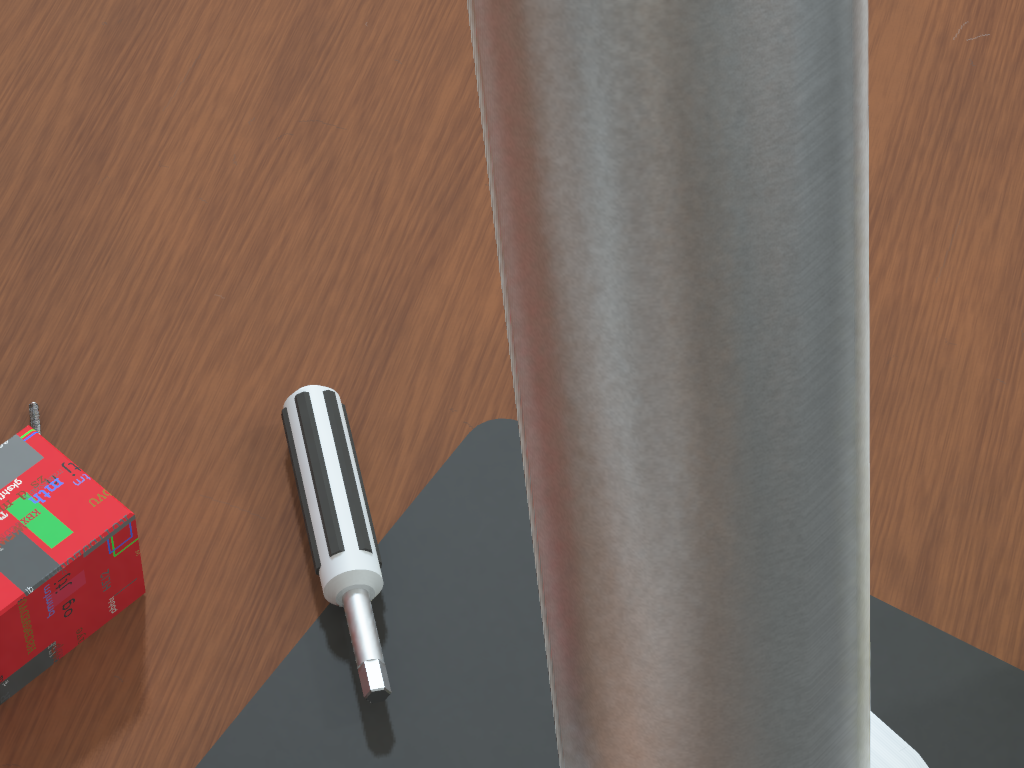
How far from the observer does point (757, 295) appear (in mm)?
456

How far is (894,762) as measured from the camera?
0.61 meters

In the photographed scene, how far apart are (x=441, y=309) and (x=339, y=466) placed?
0.08 m

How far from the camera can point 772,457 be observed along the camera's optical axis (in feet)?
1.58

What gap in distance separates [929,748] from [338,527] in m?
0.18

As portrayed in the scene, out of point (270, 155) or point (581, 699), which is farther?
point (270, 155)

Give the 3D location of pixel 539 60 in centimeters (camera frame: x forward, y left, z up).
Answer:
(42.9, -0.4, 4.9)

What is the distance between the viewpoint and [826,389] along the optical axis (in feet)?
1.58

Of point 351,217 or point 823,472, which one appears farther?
point 351,217

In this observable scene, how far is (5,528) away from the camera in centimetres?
77.8

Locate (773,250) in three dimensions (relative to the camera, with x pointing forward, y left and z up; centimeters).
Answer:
(45.1, -4.2, 2.1)

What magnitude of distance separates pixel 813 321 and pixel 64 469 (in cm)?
37.0

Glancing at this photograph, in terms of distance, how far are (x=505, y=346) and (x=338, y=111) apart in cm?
11.6

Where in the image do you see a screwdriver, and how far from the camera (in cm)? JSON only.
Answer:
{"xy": [338, 521], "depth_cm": 80.7}

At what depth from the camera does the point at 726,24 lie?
0.42 m

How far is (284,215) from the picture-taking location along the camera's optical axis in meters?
0.91

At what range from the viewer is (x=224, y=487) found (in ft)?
2.75

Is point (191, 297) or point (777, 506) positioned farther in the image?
point (191, 297)
